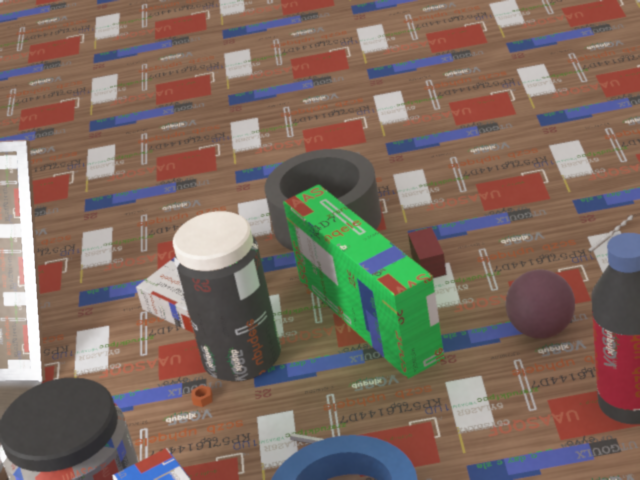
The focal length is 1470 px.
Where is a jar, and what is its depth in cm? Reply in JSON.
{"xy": [65, 433], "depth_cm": 98.5}
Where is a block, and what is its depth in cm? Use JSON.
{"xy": [427, 252], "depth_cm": 129.5}
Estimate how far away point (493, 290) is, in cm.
127.7
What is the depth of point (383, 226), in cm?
137.8
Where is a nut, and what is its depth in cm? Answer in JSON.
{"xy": [204, 394], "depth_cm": 122.5}
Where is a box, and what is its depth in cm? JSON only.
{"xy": [365, 280], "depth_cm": 118.9}
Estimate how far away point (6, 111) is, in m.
1.670
